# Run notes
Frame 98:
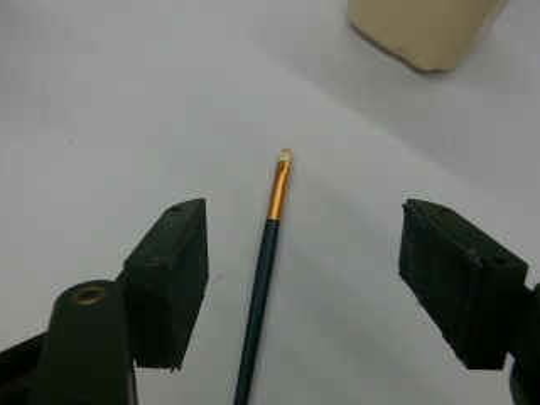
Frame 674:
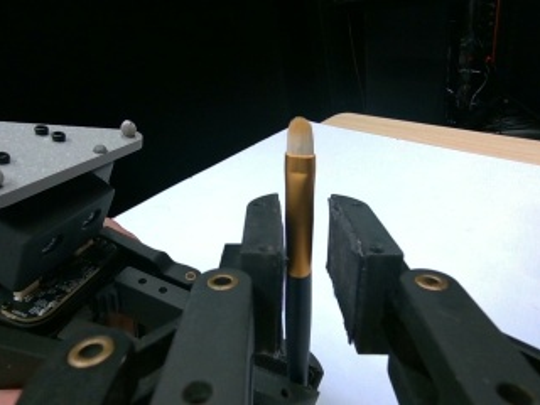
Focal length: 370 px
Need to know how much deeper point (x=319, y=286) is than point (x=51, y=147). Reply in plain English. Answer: From the camera, point (x=319, y=286) is more distant than point (x=51, y=147) by 20.7 centimetres.
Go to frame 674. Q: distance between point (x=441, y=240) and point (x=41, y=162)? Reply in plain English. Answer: distance from point (x=441, y=240) to point (x=41, y=162) is roughly 32.5 centimetres
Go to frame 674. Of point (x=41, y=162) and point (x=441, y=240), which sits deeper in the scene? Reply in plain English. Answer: In terms of distance to the camera, between point (x=41, y=162) and point (x=441, y=240) the larger belongs to point (x=441, y=240).
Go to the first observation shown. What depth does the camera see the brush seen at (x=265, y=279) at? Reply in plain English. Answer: By my estimate, the brush seen at (x=265, y=279) is 17.8 centimetres from the camera.
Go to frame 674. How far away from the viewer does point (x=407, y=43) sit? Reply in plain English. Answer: Point (x=407, y=43) sits 146.5 centimetres from the camera.
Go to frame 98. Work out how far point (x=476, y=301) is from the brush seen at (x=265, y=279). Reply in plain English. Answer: In the real scene, point (x=476, y=301) and the brush seen at (x=265, y=279) are separated by 11.7 centimetres, point to point.
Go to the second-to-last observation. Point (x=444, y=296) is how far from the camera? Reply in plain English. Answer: In camera coordinates, point (x=444, y=296) has a depth of 8.1 centimetres.
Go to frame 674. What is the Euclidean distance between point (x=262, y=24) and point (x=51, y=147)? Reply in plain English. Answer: Point (x=51, y=147) lies at a distance from point (x=262, y=24) of about 154.1 centimetres.
